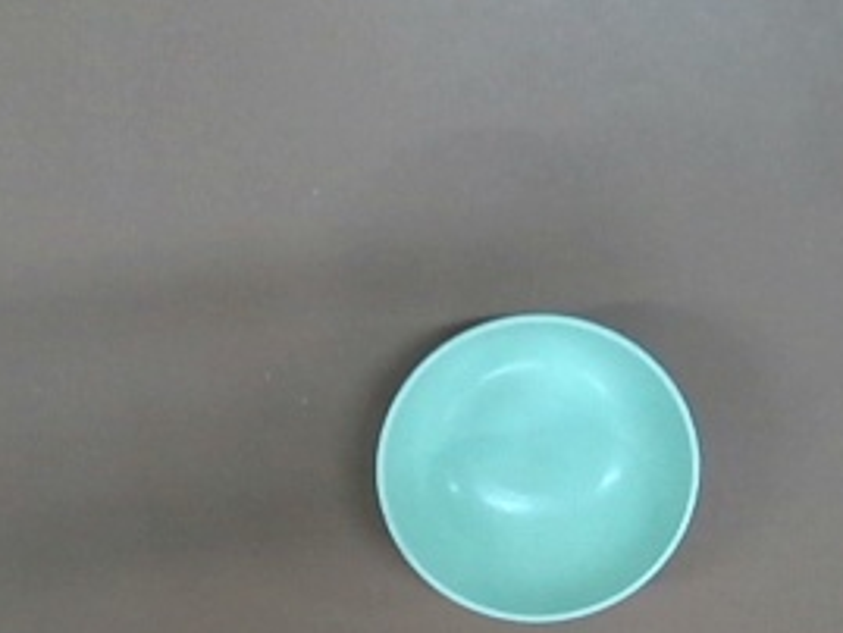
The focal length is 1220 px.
The green bowl seen at <540, 446> is how far from the camera in centimeters? Tell me briefly.

The camera is 54.6 centimeters from the green bowl seen at <540, 446>.

I'd like to know the width of the green bowl seen at <540, 446>. Use centimeters. Tell me briefly.

I'd say 13.6 centimeters.

